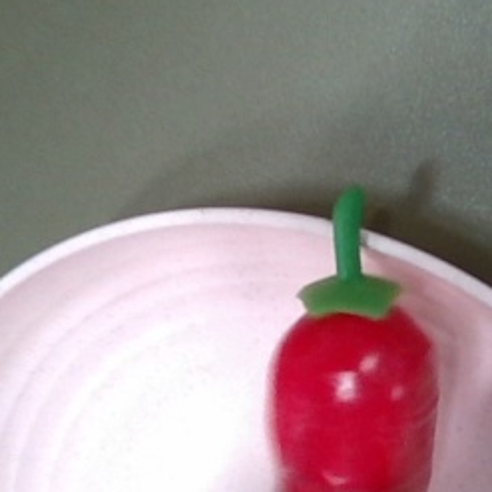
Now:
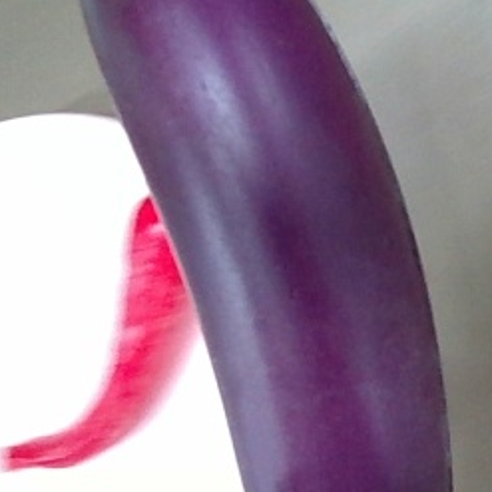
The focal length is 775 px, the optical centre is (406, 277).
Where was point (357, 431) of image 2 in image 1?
out of view
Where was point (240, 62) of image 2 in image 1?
out of view
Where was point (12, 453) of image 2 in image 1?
out of view
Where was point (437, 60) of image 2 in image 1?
out of view
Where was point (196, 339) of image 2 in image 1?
out of view
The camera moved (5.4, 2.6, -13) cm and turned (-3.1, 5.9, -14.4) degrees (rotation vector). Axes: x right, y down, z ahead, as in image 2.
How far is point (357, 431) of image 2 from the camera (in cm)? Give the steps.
In image 1: out of view, so can't triangulate
Estimated depth ≈ 11.8 cm
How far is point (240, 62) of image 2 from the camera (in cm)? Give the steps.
In image 1: out of view, so can't triangulate
Estimated depth ≈ 10.0 cm
